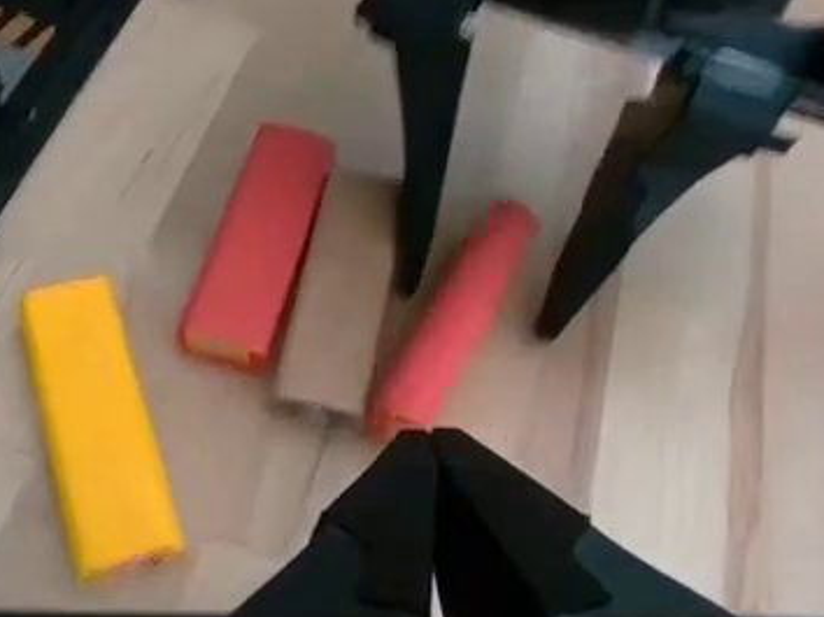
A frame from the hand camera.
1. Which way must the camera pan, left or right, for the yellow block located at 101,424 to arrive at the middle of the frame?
left
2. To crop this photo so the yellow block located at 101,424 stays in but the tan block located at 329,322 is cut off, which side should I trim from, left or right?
right
